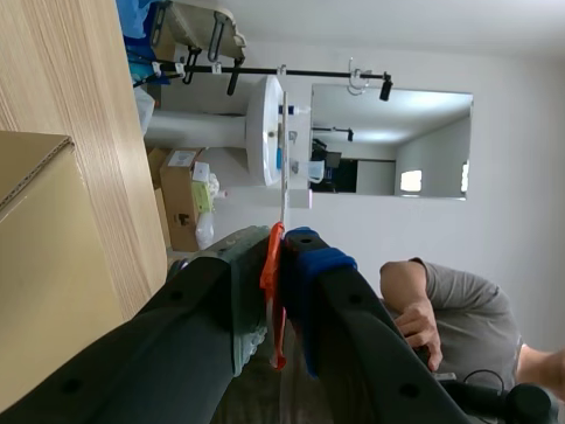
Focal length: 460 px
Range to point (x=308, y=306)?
It's roughly 0.101 m from the lens.
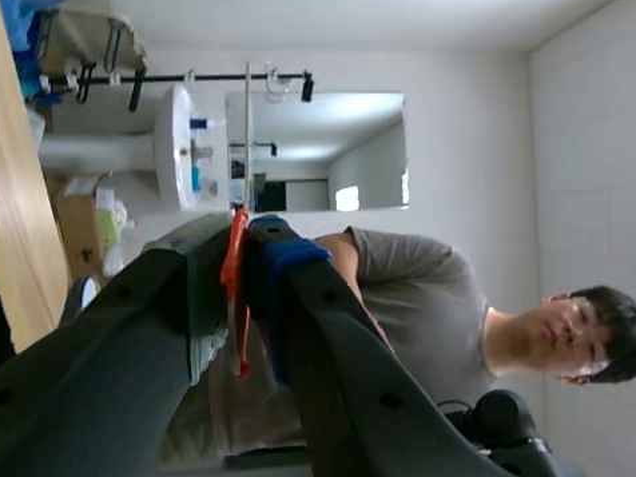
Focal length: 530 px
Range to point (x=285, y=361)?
It's roughly 0.104 m from the lens.
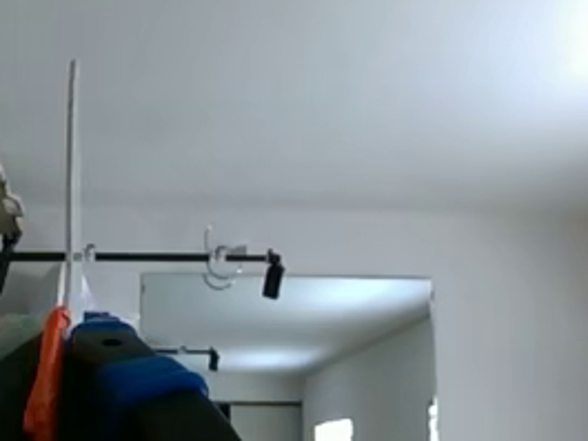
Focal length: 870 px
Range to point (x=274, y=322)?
It's roughly 2.703 m from the lens.
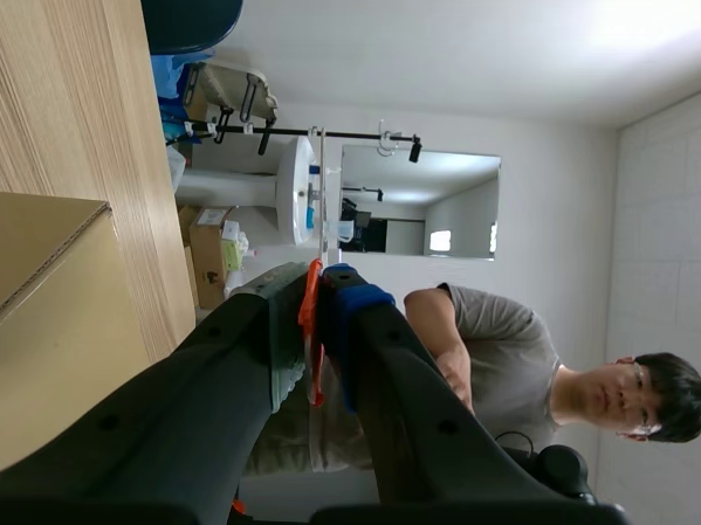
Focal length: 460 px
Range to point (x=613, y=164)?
It's roughly 2.365 m from the lens.
